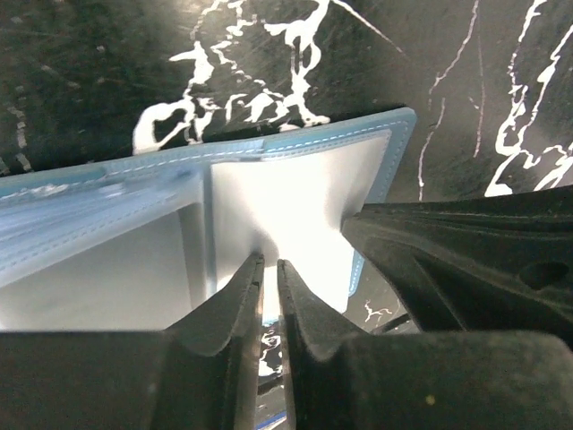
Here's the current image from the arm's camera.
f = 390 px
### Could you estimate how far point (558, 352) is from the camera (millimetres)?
Close to 33 millimetres.

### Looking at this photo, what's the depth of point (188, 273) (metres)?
0.134 metres or so.

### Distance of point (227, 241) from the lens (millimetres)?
135 millimetres from the camera.

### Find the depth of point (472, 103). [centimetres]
14.6 centimetres.

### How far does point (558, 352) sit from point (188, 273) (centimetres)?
The distance is about 11.7 centimetres.

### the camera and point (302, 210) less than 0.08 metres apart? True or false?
False

